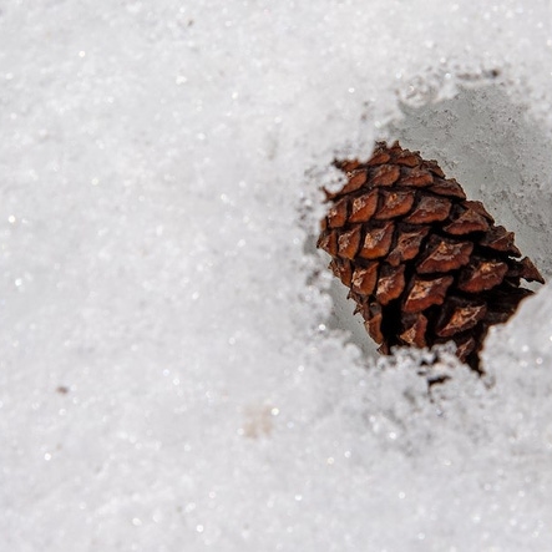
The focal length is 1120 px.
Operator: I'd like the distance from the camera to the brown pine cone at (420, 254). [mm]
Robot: 261 mm
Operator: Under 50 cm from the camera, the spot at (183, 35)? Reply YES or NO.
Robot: YES
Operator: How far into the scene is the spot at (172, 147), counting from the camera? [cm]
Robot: 26.8 cm
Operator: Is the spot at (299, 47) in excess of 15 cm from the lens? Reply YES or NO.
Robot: YES
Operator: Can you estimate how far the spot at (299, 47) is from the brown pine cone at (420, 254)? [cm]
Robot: 5.9 cm
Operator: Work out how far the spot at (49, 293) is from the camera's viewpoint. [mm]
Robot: 265 mm
